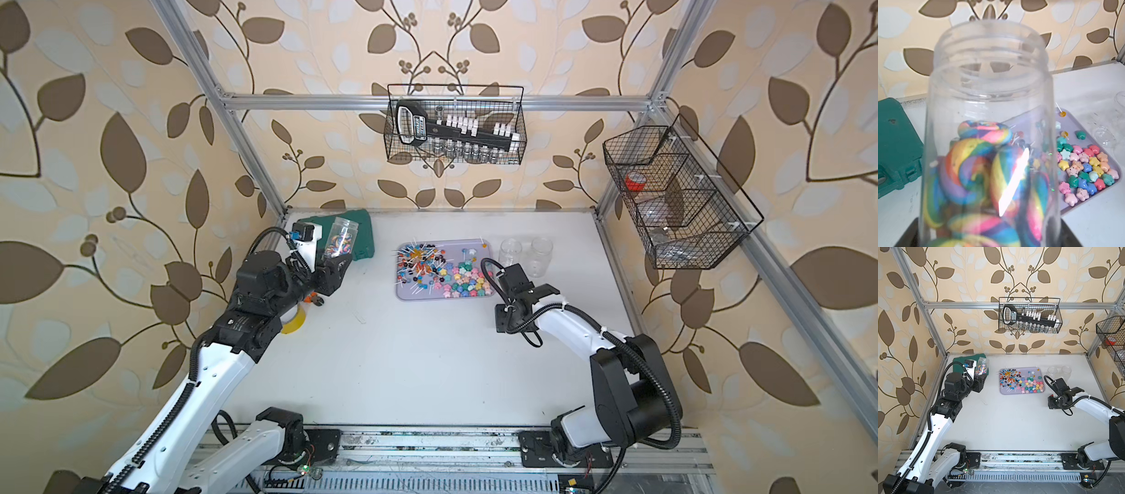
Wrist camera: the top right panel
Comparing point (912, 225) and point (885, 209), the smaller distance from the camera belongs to point (912, 225).
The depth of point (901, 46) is 46.6 cm.
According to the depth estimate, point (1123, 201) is 45.1 cm from the camera.
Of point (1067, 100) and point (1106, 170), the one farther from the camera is point (1067, 100).
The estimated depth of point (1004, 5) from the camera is 51.0 cm.
